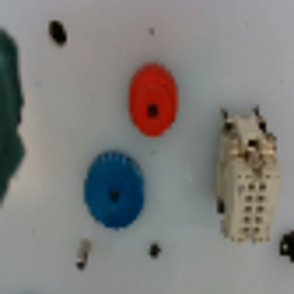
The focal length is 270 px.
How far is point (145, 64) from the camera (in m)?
0.23
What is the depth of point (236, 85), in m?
0.24
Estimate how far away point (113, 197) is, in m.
0.26
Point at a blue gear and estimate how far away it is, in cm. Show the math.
Position in the image: (110, 187)
Opposite edges: (85, 189), (141, 189)
Apparent size = 141 - 85 = 56 px
True size ≈ 5.7 cm
Depth = focal length · true size / apparent size = 270 · 5.7 / 56 = 27.5 cm
